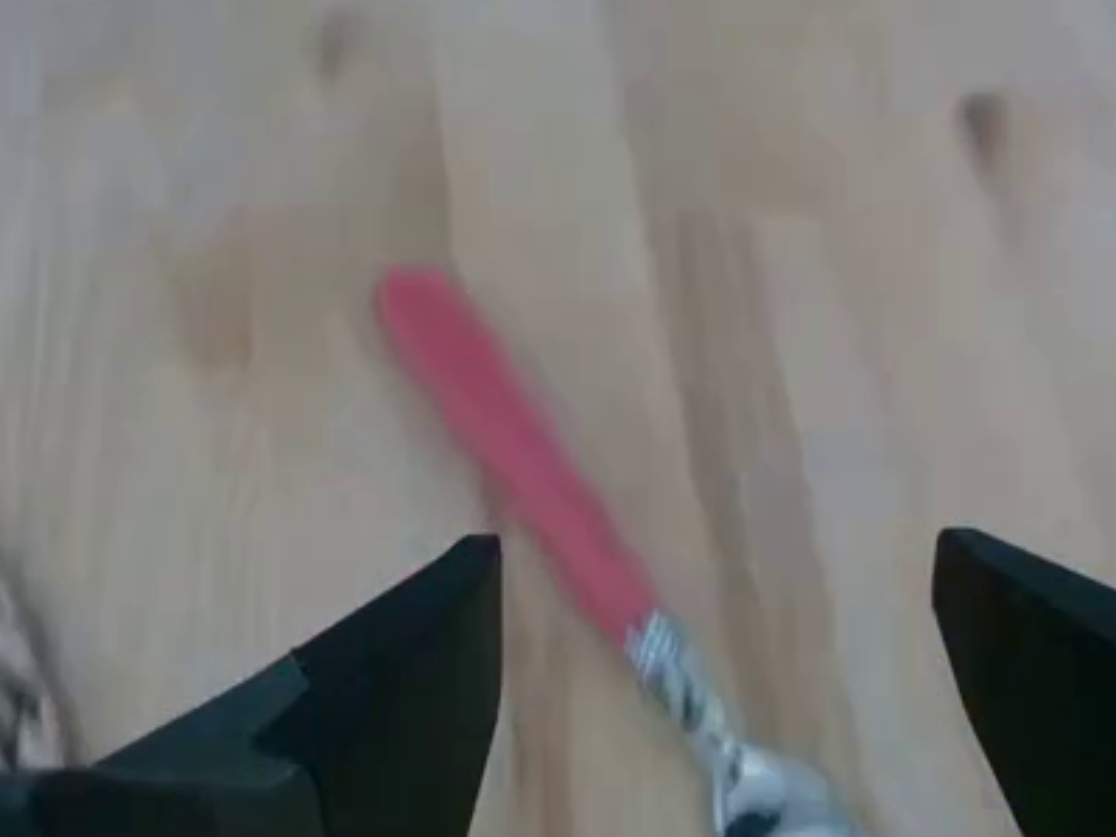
Ignore everything else; how wide is the pink handle at (446, 348)?
1.7 centimeters
Tell me how long the pink handle at (446, 348) is, end to end.
[A] 9.8 centimeters
[B] 4.9 centimeters
[C] 2.5 centimeters
[D] 1.2 centimeters
A
From where this photo was taken, how far away is the pink handle at (446, 348)?
[A] 53.1 centimeters
[B] 20.6 centimeters
[C] 33.1 centimeters
B
